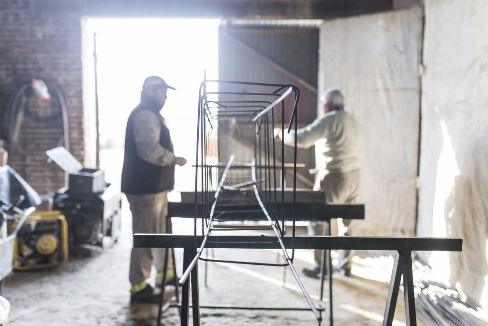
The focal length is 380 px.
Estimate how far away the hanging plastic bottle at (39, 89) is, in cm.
453.9
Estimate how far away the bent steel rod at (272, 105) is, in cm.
125.4
